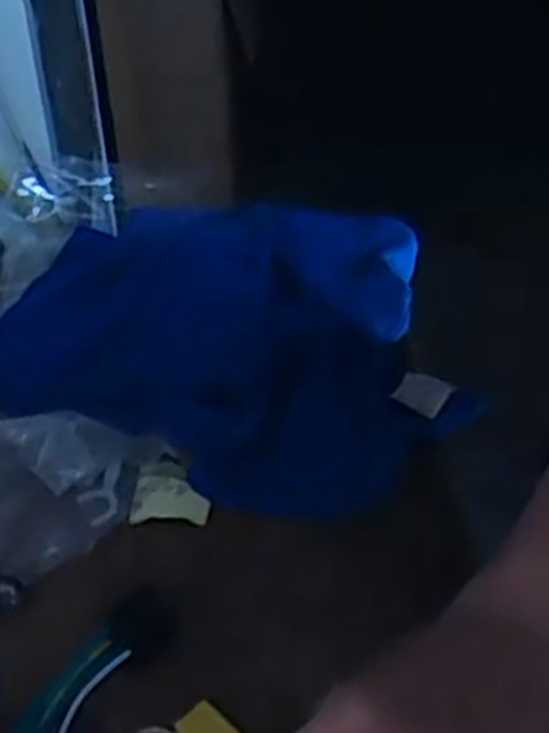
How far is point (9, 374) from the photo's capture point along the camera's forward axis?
52.6 centimetres

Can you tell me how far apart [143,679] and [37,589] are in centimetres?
7.1

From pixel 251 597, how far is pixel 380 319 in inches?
7.17

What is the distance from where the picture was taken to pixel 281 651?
0.428m

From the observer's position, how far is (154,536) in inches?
18.85

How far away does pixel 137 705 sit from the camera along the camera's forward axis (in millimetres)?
406

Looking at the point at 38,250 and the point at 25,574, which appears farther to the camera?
the point at 38,250

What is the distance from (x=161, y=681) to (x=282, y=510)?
0.339ft

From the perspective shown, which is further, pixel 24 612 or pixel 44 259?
pixel 44 259

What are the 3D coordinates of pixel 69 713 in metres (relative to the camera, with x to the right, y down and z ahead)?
(-0.080, 0.134, 0.403)

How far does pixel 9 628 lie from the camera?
0.434 meters

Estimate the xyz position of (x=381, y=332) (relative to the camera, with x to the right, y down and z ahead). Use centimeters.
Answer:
(5.7, -1.9, 55.6)

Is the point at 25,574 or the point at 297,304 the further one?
the point at 297,304

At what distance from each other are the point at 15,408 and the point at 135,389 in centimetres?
6.1

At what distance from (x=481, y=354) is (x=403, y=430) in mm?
1478

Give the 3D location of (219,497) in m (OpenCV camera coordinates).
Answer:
(-0.027, 0.062, 0.493)

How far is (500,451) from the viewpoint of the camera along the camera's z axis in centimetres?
50.8

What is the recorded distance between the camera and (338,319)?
0.554 meters

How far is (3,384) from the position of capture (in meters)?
0.525

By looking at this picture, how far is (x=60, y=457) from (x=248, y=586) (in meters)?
0.107

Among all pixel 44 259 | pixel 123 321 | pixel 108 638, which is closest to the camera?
pixel 108 638

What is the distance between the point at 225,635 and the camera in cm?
43.1

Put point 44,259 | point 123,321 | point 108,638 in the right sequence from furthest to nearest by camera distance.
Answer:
1. point 44,259
2. point 123,321
3. point 108,638
